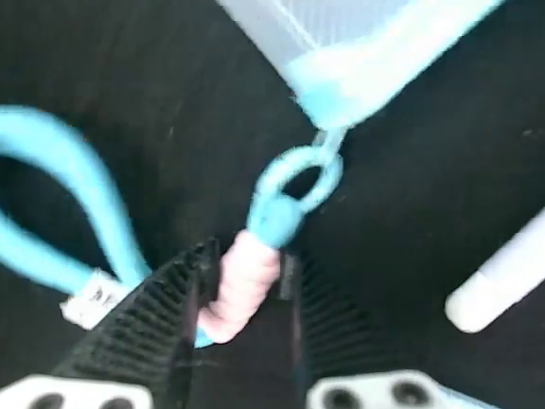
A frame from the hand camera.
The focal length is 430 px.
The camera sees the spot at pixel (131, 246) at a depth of 12.2 cm.
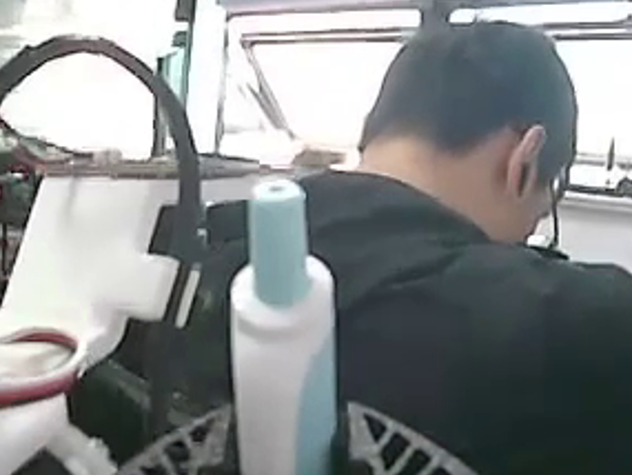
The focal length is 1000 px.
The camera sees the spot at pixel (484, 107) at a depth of 81.1 cm.
